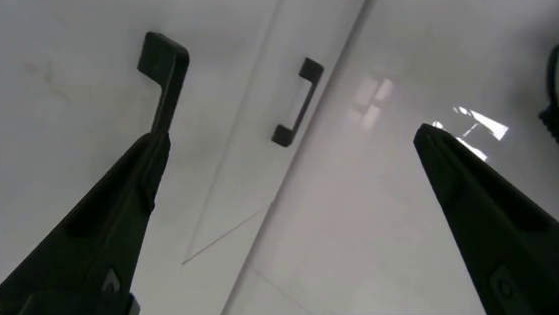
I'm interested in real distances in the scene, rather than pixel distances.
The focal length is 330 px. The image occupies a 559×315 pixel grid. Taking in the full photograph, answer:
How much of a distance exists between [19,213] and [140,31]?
0.094 meters

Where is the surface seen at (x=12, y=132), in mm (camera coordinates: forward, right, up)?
(121, -100, 9)

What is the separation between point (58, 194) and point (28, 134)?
3.5cm

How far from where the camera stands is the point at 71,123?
0.138 metres

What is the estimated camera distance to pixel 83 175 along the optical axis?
0.156 metres

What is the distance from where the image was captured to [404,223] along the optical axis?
21.40 inches

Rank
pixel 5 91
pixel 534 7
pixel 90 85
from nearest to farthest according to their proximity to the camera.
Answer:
pixel 5 91 → pixel 90 85 → pixel 534 7

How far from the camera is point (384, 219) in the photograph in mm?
557

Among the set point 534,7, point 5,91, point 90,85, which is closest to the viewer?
point 5,91

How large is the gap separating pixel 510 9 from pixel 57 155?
529mm

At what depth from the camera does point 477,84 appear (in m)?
0.464

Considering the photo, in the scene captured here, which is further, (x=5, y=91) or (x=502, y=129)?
(x=502, y=129)

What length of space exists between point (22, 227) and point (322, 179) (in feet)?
1.595

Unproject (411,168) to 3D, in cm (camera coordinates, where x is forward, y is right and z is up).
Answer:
(52.2, 20.9, -1.7)

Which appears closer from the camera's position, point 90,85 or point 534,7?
point 90,85

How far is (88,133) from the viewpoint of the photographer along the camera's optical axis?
147mm

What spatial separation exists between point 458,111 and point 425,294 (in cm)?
30.8

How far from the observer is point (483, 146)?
47.7 cm

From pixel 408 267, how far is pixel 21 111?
22.64 inches

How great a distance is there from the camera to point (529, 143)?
0.456m

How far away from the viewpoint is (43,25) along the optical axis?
4.42 inches

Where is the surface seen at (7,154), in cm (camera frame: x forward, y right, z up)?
(12.3, -10.4, 0.1)
